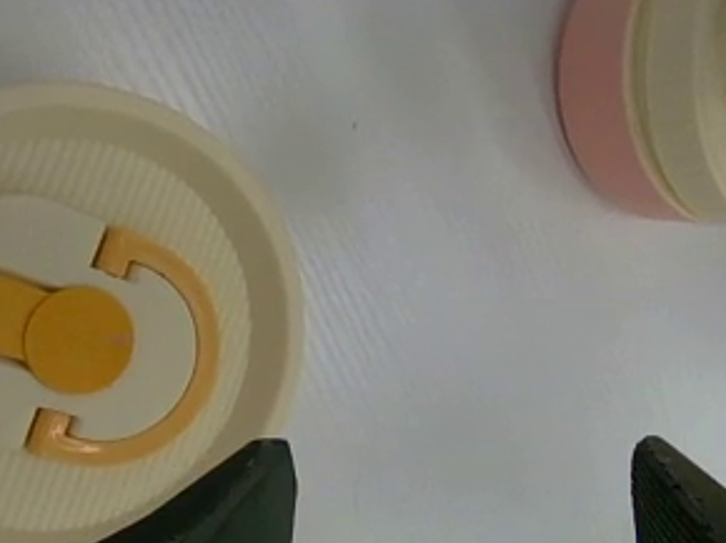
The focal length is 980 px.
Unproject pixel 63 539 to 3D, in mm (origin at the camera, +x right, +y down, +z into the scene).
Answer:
(-70, 63, 231)

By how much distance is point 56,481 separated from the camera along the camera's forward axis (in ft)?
0.749

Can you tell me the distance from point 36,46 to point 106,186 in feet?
0.227

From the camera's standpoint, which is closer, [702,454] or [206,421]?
[206,421]

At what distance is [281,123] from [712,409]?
0.261m

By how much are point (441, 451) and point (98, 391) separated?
0.554 feet

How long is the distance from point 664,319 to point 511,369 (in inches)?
3.67

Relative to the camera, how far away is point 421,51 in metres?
0.349

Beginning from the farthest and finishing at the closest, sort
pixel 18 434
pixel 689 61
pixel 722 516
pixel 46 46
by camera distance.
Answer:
pixel 689 61, pixel 46 46, pixel 18 434, pixel 722 516

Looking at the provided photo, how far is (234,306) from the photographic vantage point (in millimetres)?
253

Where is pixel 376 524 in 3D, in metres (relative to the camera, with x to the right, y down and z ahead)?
(0.005, 0.092, 0.351)

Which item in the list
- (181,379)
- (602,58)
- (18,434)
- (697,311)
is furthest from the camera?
(697,311)

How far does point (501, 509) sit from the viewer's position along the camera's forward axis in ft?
1.262

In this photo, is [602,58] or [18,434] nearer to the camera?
[18,434]

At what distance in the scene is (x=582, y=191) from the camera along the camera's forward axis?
0.398m

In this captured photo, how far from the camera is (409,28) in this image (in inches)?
13.63

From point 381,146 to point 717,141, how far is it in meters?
0.120

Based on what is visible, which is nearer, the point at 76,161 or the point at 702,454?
the point at 76,161

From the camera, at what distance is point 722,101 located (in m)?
0.345

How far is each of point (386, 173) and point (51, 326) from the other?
0.153 meters

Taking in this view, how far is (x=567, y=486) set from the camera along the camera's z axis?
40.4 centimetres

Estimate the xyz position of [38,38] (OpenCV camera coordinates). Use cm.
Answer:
(-8.8, -6.3, 27.9)

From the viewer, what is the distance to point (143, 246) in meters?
0.235
